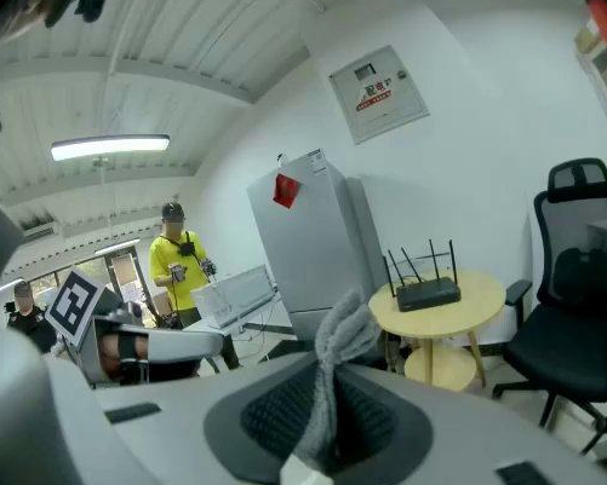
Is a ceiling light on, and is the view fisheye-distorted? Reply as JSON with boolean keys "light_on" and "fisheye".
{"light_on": true, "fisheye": true}
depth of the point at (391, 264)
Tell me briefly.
42.9 inches from the camera.
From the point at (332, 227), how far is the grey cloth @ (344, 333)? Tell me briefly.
~33.4 inches
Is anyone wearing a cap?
Yes, a person in the background is wearing a dark cap.
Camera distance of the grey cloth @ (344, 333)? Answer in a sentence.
That's 3.8 inches.
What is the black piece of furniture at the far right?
An office chair
